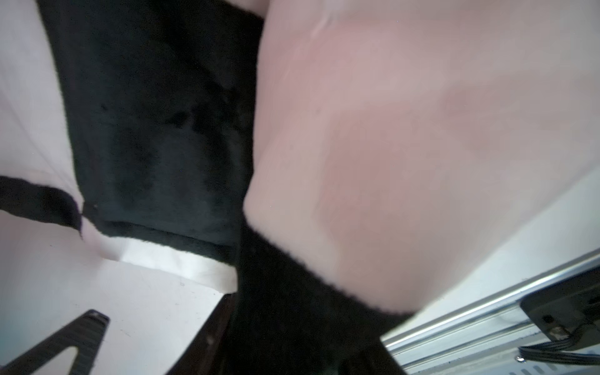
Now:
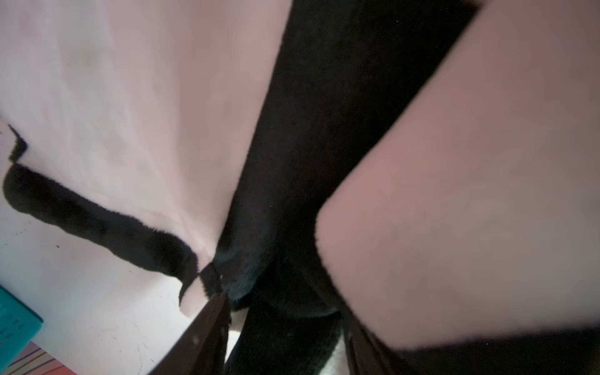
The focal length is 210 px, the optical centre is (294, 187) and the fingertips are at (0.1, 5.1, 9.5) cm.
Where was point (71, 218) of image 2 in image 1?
out of view
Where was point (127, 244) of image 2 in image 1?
[19, 202]
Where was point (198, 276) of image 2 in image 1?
[83, 216]
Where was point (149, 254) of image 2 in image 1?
[38, 207]
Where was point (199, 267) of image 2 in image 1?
[79, 209]
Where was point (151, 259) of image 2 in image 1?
[41, 211]
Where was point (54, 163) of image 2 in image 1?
out of view
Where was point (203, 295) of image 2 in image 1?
[95, 229]
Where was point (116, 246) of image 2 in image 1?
[10, 205]
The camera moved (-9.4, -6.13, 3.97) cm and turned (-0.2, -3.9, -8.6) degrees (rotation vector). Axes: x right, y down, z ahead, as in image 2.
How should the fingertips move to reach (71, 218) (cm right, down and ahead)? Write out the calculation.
Match in image 1: out of view, so can't triangulate
Depth ≈ 15.9 cm
Right of the camera = (x - centre x) * depth / focal length = (71 - 294) * 15.9 / 210 = -16.9 cm
Down from the camera = (y - centre y) * depth / focal length = (218 - 187) * 15.9 / 210 = 2.3 cm
From the fingertips = (right, down, depth) - fingertips = (-16.9, 2.3, 15.9) - (0.1, 5.1, 9.5) = (-17.0, -2.8, 6.4) cm
Between the fingers? no
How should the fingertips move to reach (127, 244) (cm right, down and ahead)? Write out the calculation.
Match in image 1: (19, 202)
Lens distortion: small
With the camera's turn undone = (19, 202) rotated by (0.2, 3.9, 8.6) degrees = (55, 163)
Disparity in y = 163 - 244 = -81 px
Pixels from centre = 163 - 187 = -24 px
Depth = (focal length * move down - pixels from centre * move ahead) / disparity = (210 * (-6.13) - (-24) * 3.97) / (-81) = (-1287.3 - (-95.28)) / (-81) = -1192.02 / (-81) = 14.7 cm
Right of the camera ≈ -11.6 cm
Down from the camera ≈ 3.7 cm
From the fingertips = (right, down, depth) - fingertips = (-11.6, 3.7, 14.7) - (0.1, 5.1, 9.5) = (-11.7, -1.4, 5.2) cm
Between the fingers? no
